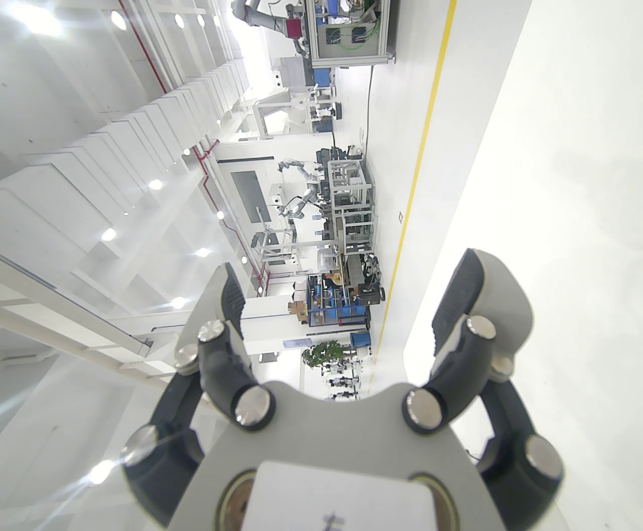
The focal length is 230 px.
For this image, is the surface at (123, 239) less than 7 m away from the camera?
yep
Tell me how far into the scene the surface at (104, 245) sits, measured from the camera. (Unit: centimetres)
approximately 339.6 cm
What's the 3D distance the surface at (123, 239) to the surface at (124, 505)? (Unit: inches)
approximately 172.7 in
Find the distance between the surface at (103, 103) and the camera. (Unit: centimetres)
approximately 293.8 cm
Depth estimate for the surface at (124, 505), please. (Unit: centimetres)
approximately 361.6 cm
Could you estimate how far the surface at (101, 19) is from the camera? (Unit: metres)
approximately 2.764 m
